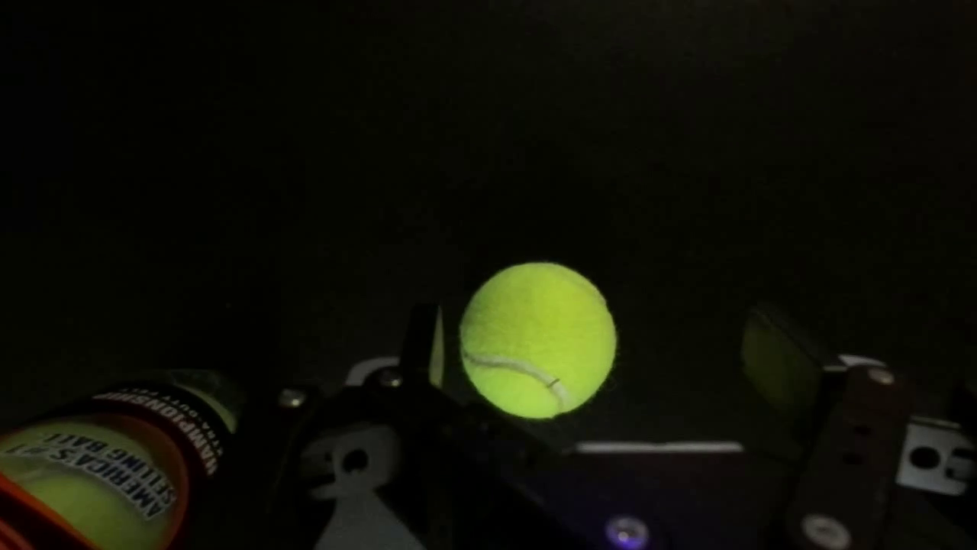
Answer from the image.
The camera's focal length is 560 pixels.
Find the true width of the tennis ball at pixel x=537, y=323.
approximately 0.065m
